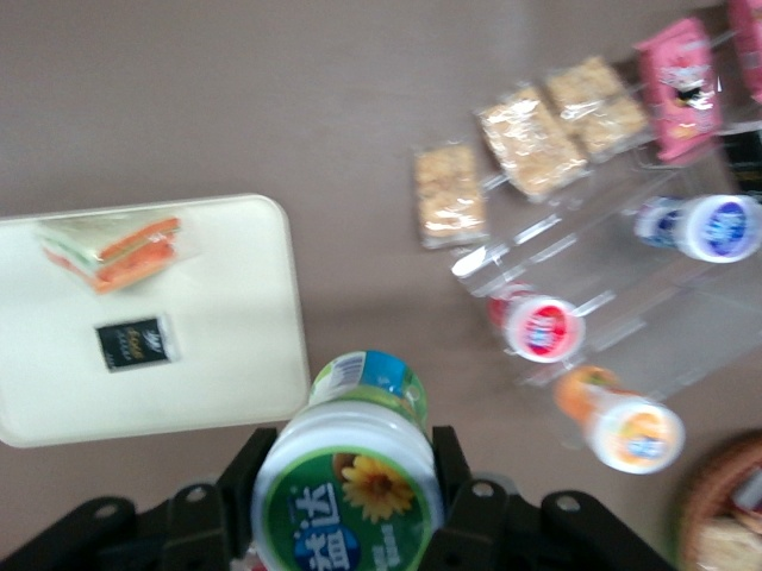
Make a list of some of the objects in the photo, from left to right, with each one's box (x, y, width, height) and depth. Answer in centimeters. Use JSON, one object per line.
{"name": "white tray", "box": [0, 195, 310, 252], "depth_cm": 53.2}
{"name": "wrapped sandwich", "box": [38, 209, 143, 85], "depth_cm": 42.8}
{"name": "small black packet", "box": [96, 316, 77, 56], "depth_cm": 53.0}
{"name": "orange bottle", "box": [554, 365, 131, 108], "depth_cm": 32.4}
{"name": "pink snack packet", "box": [636, 18, 86, 145], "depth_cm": 44.0}
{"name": "brown wicker basket", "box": [677, 431, 85, 140], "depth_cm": 54.3}

